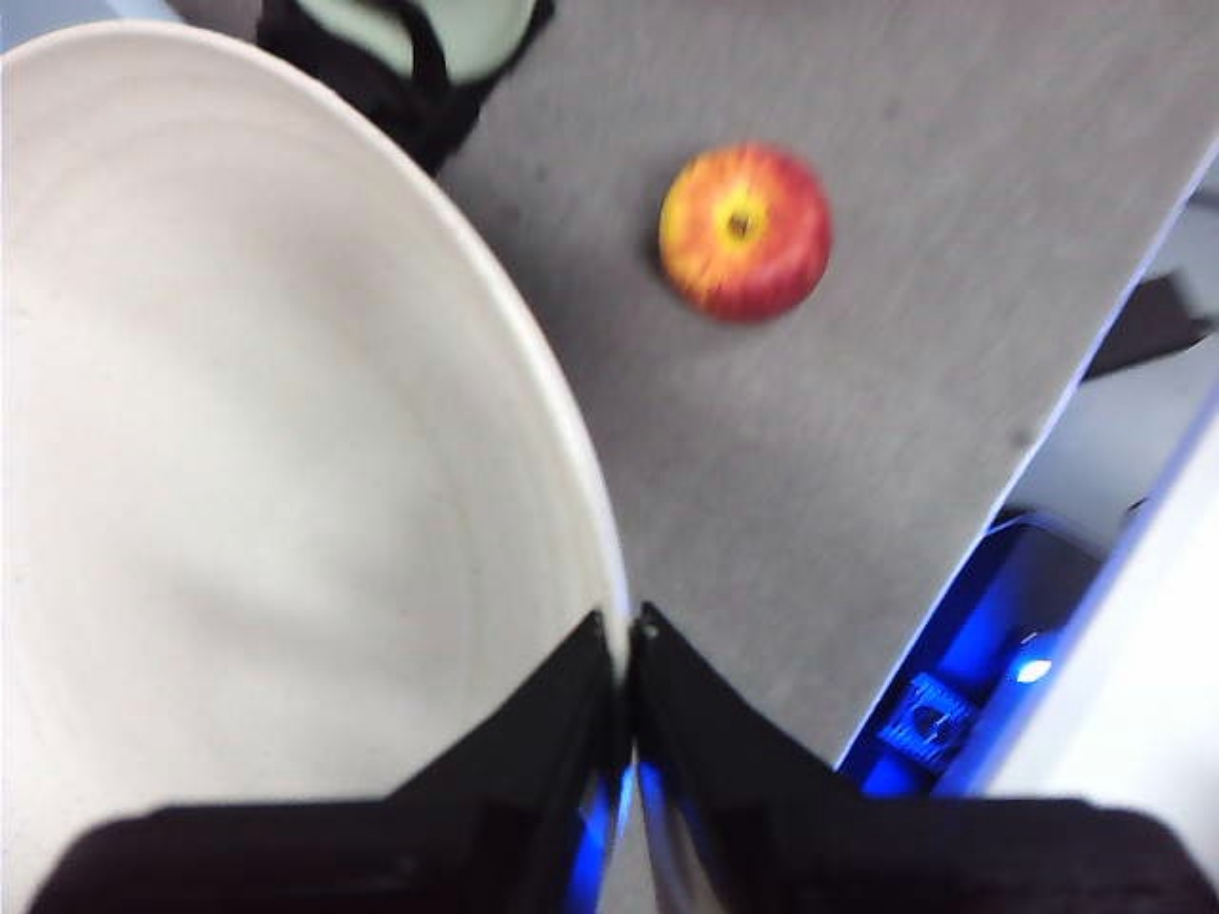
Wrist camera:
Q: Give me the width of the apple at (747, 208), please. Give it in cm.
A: 7.4 cm
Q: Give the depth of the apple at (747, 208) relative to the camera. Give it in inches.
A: 14.4 in
